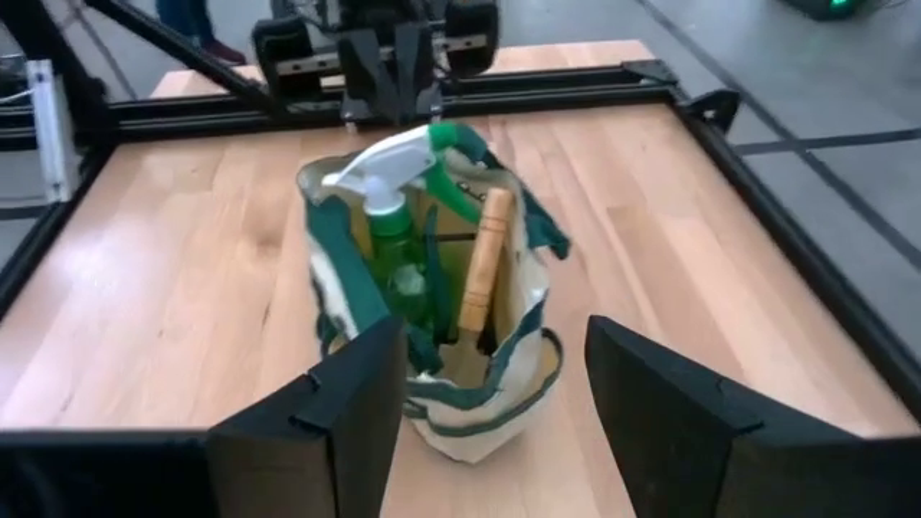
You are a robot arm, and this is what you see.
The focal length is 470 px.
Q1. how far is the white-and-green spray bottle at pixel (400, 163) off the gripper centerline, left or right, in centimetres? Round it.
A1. About 5 cm to the left.

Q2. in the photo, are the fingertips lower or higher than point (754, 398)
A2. In the photo, the fingertips appear higher than point (754, 398).

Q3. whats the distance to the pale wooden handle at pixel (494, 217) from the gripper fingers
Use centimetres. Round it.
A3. Something like 19 cm.

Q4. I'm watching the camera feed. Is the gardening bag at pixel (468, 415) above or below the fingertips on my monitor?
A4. The gardening bag at pixel (468, 415) appears below the fingertips in the frame.

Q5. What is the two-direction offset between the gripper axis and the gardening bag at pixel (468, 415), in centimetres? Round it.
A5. It's 1 cm to the left and 9 cm down.

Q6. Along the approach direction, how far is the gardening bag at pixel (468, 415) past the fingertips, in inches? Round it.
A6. 3 in more.

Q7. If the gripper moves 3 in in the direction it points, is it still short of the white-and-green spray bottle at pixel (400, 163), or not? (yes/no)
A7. yes

